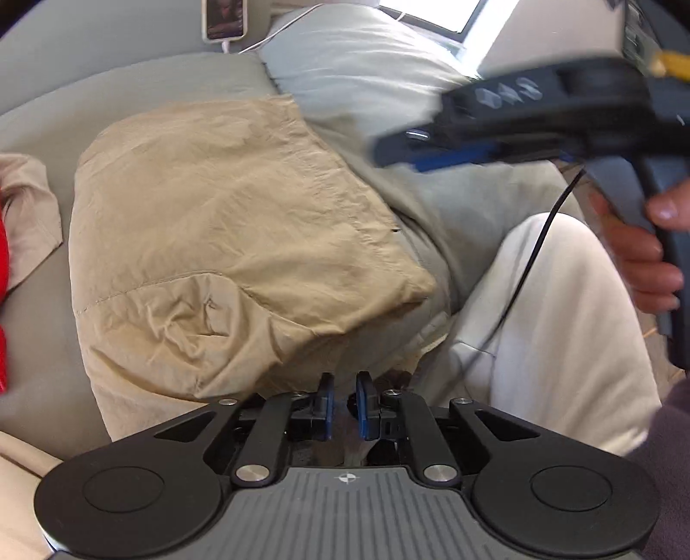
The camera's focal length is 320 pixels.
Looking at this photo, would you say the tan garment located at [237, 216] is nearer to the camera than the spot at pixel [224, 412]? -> No
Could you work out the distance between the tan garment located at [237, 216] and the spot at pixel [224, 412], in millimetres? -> About 114 mm, straight-line.
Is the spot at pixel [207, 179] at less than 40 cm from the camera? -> Yes
